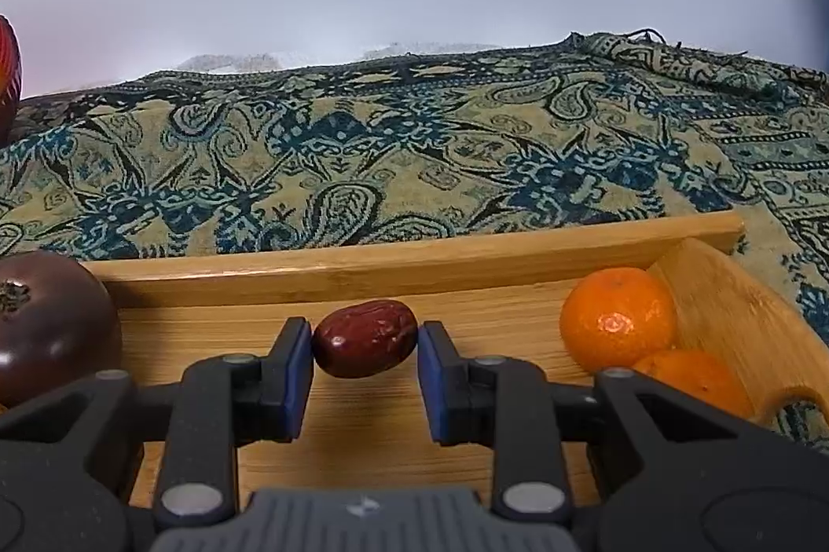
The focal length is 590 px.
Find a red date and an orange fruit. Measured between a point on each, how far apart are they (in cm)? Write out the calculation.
Red date: pixel (361, 340), depth ≈ 14.2 cm
Orange fruit: pixel (618, 315), depth ≈ 15.9 cm
Difference in the image plane ≈ 7.5 cm
Depth difference = 15.9 - 14.2 = 1.7 cm
Straight-line distance = √(difference in the image plane² + depth difference²) = √(7.5² + 1.7²) = 7.7 cm
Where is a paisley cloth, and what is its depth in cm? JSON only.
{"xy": [601, 127], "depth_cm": 31.9}
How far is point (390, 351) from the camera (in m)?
0.14
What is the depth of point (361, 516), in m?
0.06
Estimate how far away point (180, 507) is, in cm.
5.5
